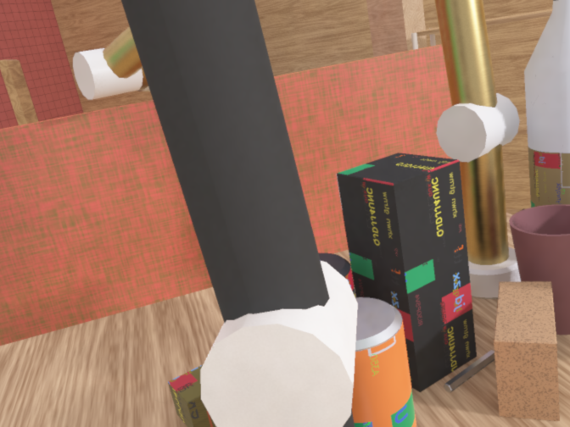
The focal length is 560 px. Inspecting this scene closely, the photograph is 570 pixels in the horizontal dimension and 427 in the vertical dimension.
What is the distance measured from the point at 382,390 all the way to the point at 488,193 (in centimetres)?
30.0

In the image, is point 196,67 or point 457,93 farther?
point 457,93

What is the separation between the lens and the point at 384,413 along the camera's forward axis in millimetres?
356

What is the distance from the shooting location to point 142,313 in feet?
2.413

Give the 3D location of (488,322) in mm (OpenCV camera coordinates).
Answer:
(206, 110, 556)

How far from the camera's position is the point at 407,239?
1.426 ft

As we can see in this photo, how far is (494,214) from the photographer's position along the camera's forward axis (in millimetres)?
581

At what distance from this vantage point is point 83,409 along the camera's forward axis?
550mm

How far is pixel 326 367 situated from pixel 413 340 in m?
0.238

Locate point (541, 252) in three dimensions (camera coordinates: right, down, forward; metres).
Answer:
(0.227, 0.035, 0.485)

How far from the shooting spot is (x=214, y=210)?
0.237m

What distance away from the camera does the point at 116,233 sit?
0.839 metres

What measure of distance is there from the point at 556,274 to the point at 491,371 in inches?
4.08

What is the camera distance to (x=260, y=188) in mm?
235

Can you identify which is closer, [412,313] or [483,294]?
[412,313]

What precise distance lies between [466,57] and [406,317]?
26.4 cm

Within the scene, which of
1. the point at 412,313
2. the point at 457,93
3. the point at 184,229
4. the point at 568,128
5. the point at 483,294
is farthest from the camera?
the point at 184,229
